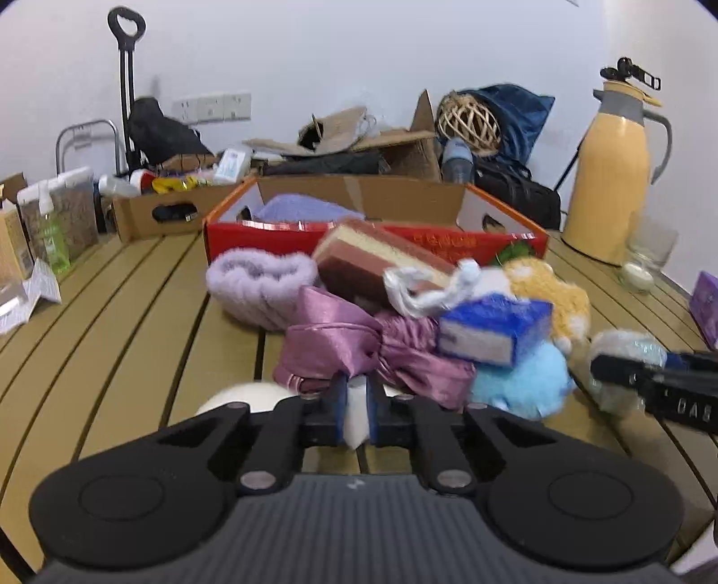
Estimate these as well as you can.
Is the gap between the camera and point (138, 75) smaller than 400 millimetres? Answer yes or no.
no
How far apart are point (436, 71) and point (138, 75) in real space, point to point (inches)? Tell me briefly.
The direct distance between point (436, 71) and point (138, 75) works out to 37.6 inches.
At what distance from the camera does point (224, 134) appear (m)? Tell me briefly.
The depth of point (224, 134) is 0.884 metres.
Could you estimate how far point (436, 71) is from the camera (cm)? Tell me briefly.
The z-distance from the camera to point (436, 71) is 86.7 centimetres.
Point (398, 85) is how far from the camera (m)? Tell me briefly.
The camera is separated from point (398, 85) by 0.884 metres.
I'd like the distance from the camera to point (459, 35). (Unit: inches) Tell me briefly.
The estimated depth of point (459, 35) from the camera is 31.6 inches.
